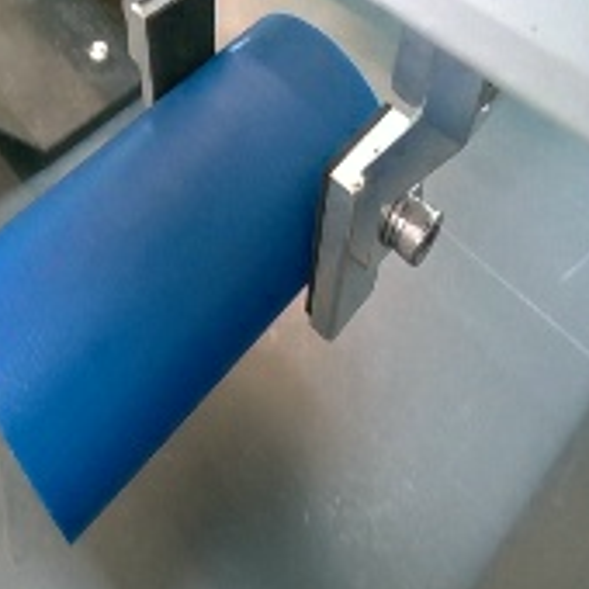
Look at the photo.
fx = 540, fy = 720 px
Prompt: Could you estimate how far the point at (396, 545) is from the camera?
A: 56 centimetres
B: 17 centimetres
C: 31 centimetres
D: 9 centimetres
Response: B

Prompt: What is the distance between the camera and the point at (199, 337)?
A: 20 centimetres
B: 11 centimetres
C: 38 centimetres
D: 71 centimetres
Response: B

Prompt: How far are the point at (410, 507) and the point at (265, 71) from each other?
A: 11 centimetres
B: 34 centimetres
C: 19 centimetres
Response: A

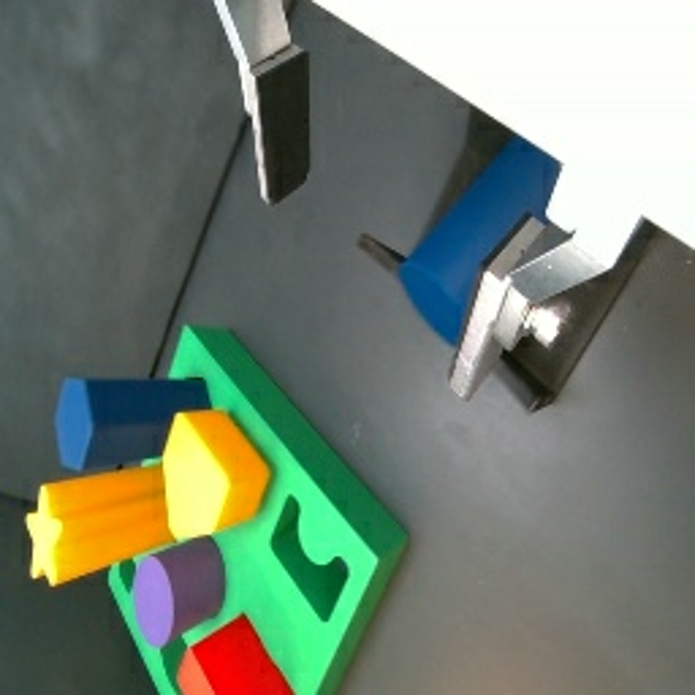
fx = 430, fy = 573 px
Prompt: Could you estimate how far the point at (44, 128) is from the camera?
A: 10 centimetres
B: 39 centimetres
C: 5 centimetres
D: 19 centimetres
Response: B

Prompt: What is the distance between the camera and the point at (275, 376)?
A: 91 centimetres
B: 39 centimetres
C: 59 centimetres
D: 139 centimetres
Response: B

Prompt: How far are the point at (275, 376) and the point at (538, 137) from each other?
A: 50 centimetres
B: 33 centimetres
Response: B

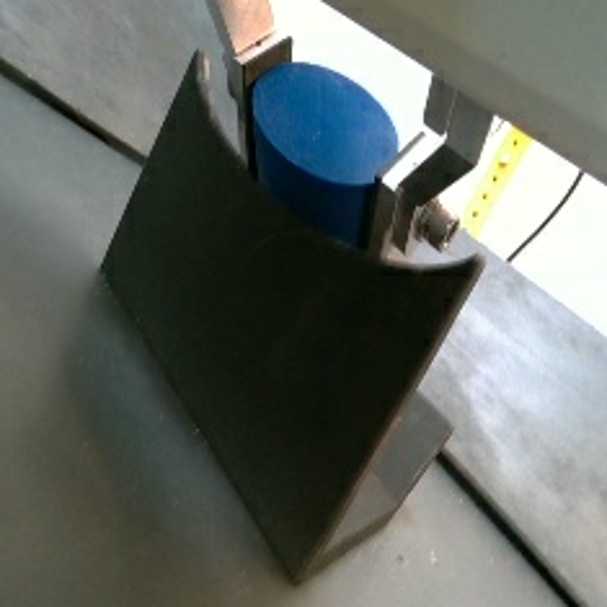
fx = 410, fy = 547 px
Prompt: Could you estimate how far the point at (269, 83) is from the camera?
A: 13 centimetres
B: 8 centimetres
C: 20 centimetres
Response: A

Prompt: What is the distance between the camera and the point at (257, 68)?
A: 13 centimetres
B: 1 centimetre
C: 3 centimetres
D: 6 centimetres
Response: A

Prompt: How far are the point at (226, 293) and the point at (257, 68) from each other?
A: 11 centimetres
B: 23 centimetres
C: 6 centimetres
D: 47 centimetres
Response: C

